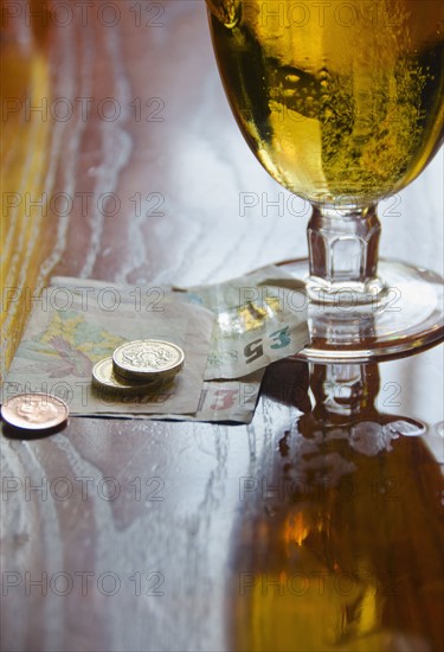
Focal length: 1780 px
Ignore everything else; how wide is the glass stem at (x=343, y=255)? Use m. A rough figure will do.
0.02
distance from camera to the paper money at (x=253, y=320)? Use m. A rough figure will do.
0.59
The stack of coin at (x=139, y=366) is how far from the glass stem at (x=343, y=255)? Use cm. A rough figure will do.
9
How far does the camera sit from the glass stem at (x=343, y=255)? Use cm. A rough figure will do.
59
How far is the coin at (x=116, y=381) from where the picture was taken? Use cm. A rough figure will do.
55
